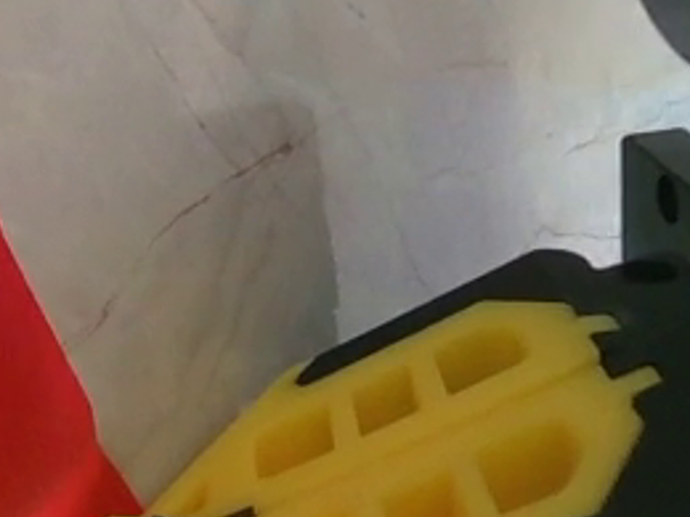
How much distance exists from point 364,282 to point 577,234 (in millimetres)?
77

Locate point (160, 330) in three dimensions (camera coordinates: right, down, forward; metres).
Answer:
(-0.022, 0.009, 0.124)

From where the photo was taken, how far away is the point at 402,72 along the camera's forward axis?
15.9 cm

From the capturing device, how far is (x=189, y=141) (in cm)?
12.3

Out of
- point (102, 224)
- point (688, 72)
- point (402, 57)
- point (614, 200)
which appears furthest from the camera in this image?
point (688, 72)

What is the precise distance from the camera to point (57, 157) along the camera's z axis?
106 millimetres

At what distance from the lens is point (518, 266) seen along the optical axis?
137mm

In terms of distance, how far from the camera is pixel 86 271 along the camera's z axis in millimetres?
113

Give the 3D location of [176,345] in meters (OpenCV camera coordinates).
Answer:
(-0.021, 0.011, 0.127)

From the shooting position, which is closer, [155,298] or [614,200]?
[155,298]

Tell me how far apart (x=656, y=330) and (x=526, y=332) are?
0.55 inches

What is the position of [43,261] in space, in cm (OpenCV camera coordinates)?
(-3.2, 0.0, 10.7)

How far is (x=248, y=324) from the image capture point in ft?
0.45

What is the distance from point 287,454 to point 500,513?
3.0 centimetres

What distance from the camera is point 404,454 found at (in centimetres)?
11.5

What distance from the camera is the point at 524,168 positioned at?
0.20 meters

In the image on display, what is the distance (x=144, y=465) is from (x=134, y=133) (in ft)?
0.13

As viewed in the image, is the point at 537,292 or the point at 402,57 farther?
the point at 402,57

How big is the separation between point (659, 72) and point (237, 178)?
14.5 cm

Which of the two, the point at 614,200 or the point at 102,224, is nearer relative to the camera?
the point at 102,224

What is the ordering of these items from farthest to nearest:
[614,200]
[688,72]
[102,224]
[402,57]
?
1. [688,72]
2. [614,200]
3. [402,57]
4. [102,224]

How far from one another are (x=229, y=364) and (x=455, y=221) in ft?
0.19

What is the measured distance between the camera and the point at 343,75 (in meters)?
0.15
